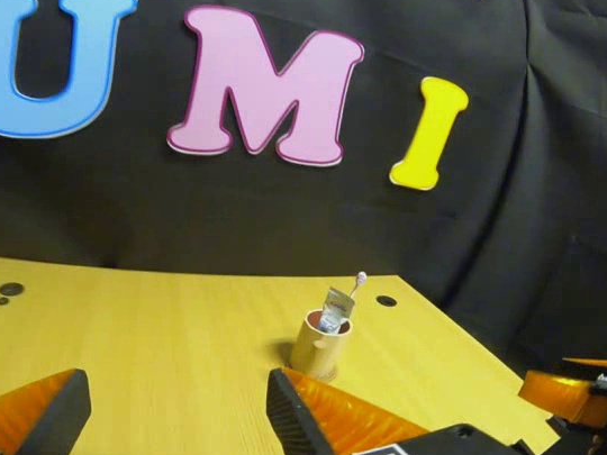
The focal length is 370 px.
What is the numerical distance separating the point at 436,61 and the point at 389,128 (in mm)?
221

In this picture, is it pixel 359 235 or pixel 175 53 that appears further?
pixel 359 235

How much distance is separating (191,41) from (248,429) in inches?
26.29

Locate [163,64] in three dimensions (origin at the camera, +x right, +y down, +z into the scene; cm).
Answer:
(-21.2, -31.0, 50.6)

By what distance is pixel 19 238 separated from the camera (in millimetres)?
563

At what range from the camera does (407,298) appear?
2.864ft

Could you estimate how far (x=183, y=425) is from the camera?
0.37 meters

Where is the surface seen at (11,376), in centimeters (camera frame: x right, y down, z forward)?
(-35.9, 23.8, 31.8)

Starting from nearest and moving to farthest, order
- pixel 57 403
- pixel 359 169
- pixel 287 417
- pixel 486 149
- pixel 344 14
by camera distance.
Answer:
pixel 57 403
pixel 287 417
pixel 344 14
pixel 359 169
pixel 486 149

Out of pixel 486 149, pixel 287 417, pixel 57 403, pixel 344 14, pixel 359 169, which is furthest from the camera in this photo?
pixel 486 149

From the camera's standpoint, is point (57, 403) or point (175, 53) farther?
point (175, 53)

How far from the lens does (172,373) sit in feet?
1.49

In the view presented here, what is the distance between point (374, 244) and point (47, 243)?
747 mm

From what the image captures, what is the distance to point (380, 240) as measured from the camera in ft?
2.89

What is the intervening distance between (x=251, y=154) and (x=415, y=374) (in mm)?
548

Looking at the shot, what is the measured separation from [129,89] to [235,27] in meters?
0.22

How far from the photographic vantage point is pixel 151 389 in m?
0.41

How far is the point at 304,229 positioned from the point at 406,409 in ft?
1.53

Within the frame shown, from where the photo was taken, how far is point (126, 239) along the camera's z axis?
0.66 m

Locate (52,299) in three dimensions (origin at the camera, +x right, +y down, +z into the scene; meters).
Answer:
(-0.437, 0.156, 0.516)

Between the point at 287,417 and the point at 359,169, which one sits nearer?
the point at 287,417

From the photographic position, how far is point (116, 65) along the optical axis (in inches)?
18.71

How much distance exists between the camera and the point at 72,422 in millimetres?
95
